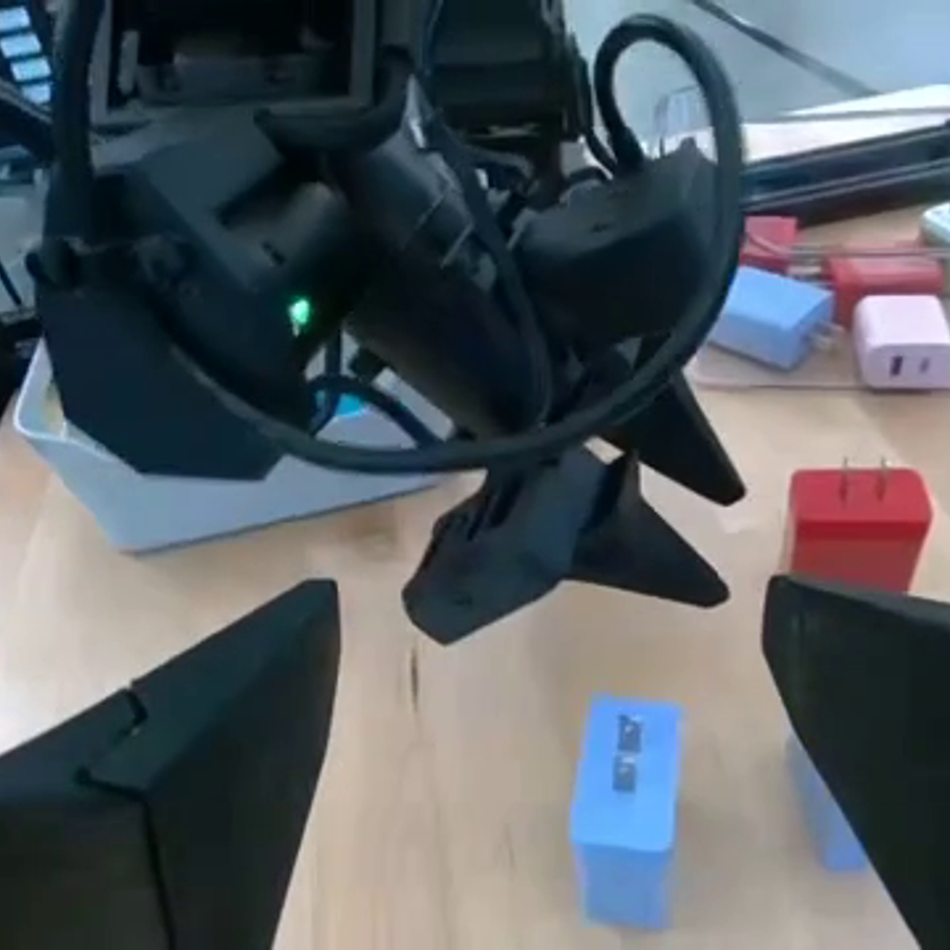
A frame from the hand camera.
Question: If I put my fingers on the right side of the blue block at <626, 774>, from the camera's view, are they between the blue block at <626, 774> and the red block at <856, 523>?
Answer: yes

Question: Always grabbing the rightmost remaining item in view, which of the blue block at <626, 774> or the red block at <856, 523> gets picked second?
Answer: the blue block

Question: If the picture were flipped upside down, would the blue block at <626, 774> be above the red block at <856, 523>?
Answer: yes

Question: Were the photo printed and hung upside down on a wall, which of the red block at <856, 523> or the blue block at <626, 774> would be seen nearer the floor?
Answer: the red block

